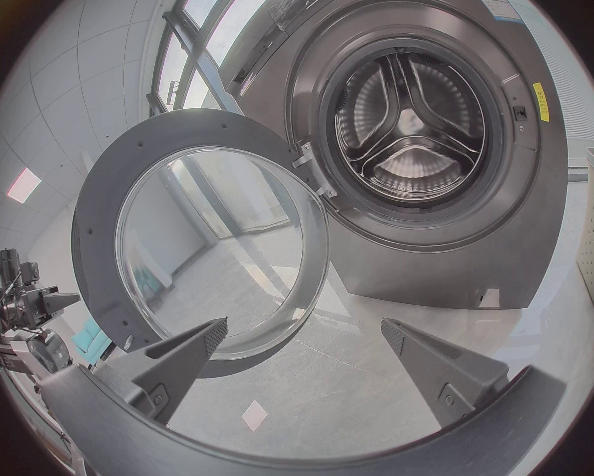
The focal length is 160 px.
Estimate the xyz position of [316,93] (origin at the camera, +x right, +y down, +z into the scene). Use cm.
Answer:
(3.1, -23.4, 21.3)

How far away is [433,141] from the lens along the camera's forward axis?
33.9cm

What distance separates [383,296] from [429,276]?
187 mm

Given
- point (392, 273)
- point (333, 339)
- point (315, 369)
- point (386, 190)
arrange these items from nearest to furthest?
1. point (386, 190)
2. point (392, 273)
3. point (315, 369)
4. point (333, 339)

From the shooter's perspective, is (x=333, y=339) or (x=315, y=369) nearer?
(x=315, y=369)

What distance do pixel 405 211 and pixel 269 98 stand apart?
1.176 ft

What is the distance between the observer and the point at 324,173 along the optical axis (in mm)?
310

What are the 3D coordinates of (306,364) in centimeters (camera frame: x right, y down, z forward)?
(2.8, 41.3, 45.6)

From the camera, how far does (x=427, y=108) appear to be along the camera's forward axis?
0.292m

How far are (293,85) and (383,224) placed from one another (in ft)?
1.037

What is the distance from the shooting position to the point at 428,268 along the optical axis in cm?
30.3

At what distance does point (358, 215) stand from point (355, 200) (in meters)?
0.033

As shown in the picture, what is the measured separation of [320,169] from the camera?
30.7 cm

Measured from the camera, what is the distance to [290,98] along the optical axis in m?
0.253

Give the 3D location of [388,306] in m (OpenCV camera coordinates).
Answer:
(0.299, 0.225, 0.472)

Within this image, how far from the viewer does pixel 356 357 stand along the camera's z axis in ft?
1.305

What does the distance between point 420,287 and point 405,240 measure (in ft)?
0.536

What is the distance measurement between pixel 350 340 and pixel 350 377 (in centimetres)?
12.0

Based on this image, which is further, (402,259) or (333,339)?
(333,339)

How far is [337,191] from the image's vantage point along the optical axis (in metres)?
0.324

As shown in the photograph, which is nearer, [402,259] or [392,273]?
[402,259]

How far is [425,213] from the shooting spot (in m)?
0.254

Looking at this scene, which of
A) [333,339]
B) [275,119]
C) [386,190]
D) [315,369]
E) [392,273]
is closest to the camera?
[275,119]
